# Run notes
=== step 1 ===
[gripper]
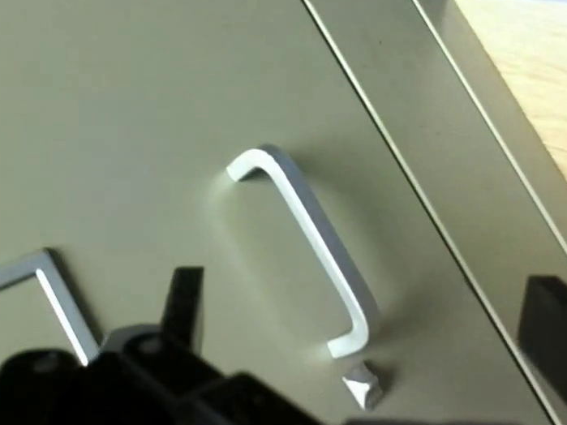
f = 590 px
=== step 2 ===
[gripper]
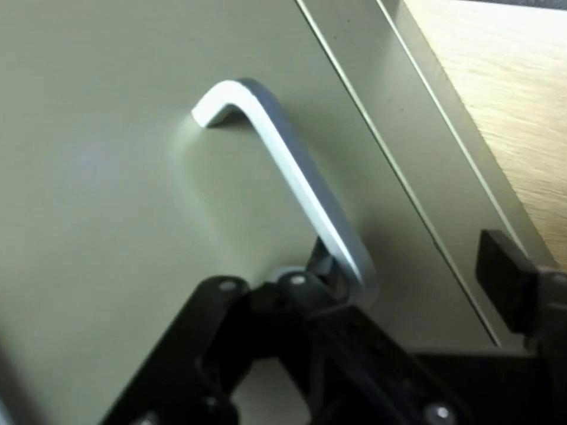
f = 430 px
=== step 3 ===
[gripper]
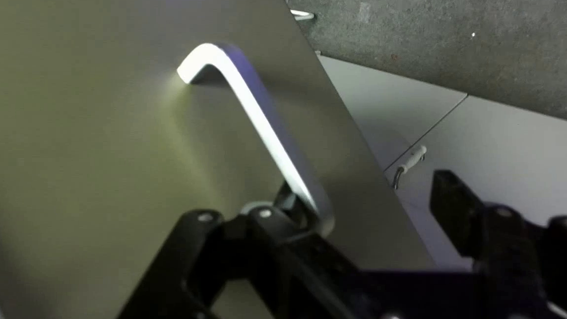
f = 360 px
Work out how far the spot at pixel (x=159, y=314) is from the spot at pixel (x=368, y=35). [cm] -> Somewhere around 141.0 cm.
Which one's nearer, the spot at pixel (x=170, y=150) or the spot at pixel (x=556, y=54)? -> The spot at pixel (x=170, y=150), I think.
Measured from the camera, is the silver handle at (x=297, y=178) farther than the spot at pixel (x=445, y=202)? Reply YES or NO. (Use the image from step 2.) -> NO
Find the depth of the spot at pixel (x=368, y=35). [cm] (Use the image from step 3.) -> That's 135.1 cm.
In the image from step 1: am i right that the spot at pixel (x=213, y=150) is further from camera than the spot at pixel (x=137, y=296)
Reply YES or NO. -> YES
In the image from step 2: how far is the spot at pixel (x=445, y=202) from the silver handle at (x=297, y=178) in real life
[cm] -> 14.2 cm or so.
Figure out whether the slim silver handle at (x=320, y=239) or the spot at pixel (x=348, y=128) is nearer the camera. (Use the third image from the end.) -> The slim silver handle at (x=320, y=239) is nearer.
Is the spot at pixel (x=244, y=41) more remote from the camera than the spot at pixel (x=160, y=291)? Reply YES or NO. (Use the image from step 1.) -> YES
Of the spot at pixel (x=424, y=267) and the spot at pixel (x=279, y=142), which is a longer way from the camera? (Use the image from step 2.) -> The spot at pixel (x=424, y=267) is the farther one.
